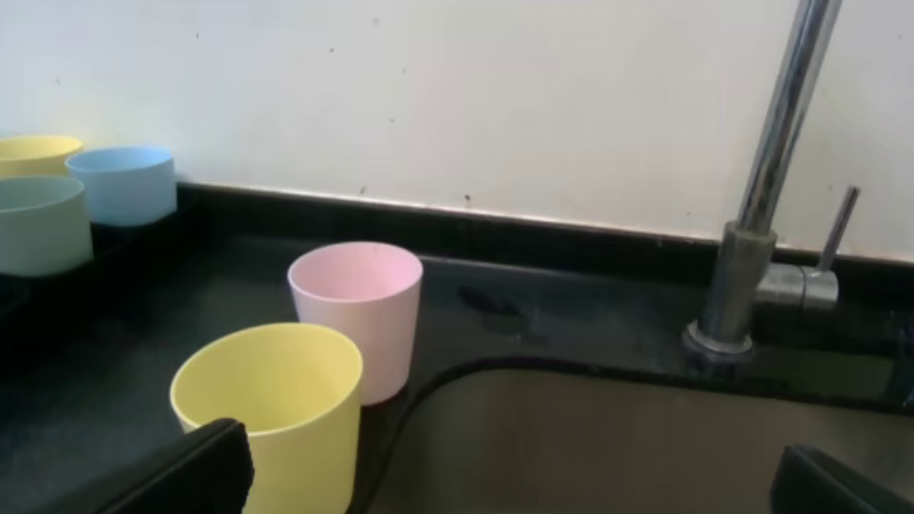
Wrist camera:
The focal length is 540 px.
Ignoring sideways offset, the pink cup located at <357, 318> is ahead of the fingertips along the tool axis by 16.0 centimetres.
The arm's lateral step to align the jaws with the pink cup located at <357, 318> is 9.7 centimetres to the left.
